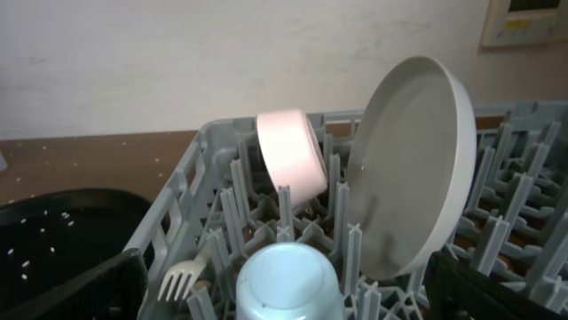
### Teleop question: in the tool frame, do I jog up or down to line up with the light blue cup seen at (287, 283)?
down

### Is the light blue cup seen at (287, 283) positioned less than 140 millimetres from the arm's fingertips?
yes

